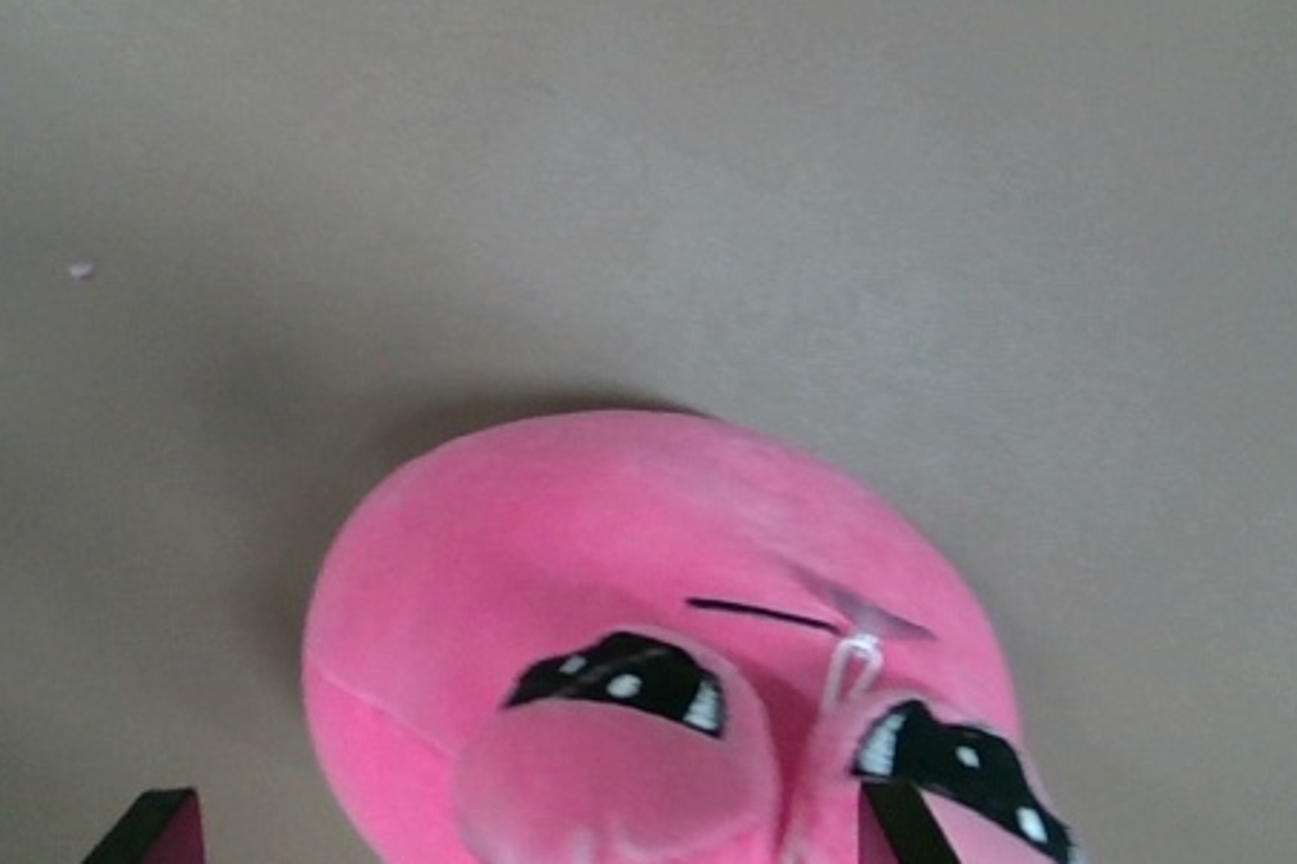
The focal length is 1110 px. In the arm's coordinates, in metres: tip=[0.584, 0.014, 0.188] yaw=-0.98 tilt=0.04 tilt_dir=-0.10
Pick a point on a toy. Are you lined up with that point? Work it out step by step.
Toy: at (621, 647)
Spot straight below the gripper: (534, 791)
Offset right in the picture ≈ 0.015 m
Offset up in the picture ≈ 0.010 m
Picture right, in the arm's axes = (cos(yaw), sin(yaw)) = (cos(-0.98), sin(-0.98)) = (0.557, -0.830)
Picture up, in the arm's axes = (-sin(yaw), cos(yaw)) = (0.830, 0.557)
Move = offset right × picture right + offset up × picture up = 0.015 × (0.557, -0.830) + 0.010 × (0.830, 0.557) = (0.017, -0.007) m
New position = tip + move = (0.584, 0.014) + (0.017, -0.007) = (0.601, 0.007) m
Distance to move = √(0.017² + (-0.007)²) = 0.018 m
Lined up (within 0.02 m)? 0.018 < 0.02, so yes
